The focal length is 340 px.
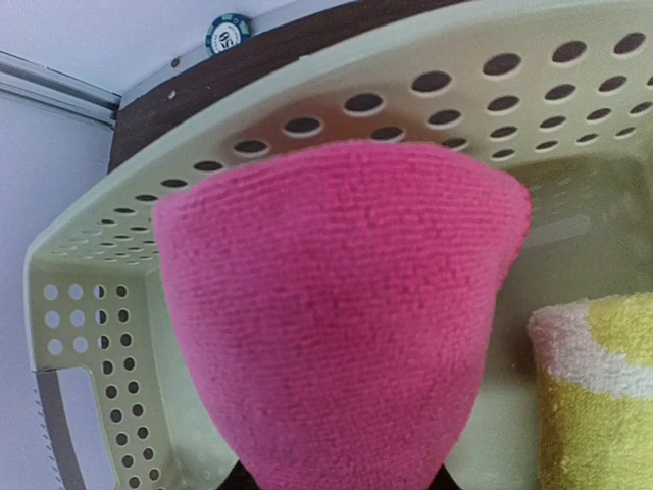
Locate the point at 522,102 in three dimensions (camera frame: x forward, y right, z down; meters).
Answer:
(0.067, 0.044, -0.036)

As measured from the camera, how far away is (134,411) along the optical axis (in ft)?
0.57

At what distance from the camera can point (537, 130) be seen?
0.263 ft

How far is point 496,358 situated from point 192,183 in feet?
0.39

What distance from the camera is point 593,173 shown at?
0.10 metres

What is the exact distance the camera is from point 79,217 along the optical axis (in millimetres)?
102

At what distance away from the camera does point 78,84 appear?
24.7 centimetres

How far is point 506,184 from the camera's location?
60mm

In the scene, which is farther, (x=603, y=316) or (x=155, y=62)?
(x=155, y=62)

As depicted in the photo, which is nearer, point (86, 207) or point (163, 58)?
point (86, 207)

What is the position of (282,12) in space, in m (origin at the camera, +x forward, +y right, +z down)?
(0.193, -0.036, -0.165)

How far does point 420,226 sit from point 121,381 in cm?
20.4

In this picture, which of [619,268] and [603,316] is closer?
[603,316]

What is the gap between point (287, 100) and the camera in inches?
2.50

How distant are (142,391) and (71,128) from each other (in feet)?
0.90

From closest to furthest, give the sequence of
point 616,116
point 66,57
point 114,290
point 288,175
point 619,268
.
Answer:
1. point 288,175
2. point 616,116
3. point 619,268
4. point 114,290
5. point 66,57

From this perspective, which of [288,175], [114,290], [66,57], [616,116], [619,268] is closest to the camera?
[288,175]

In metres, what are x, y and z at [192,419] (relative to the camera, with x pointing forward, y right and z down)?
(0.175, -0.084, 0.097)

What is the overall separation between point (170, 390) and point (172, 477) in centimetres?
6.4

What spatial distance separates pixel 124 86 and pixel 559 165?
1.203 ft

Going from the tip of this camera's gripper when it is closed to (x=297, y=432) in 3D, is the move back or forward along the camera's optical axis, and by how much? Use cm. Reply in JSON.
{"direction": "back", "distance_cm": 4.3}

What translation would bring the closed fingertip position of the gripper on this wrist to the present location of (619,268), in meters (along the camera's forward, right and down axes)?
(0.001, 0.101, -0.048)

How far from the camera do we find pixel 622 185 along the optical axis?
9.5 cm

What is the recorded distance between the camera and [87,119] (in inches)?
10.98

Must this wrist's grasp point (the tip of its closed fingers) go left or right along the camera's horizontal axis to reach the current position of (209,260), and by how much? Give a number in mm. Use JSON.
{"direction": "left", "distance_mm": 20}

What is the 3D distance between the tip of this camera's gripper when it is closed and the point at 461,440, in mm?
57
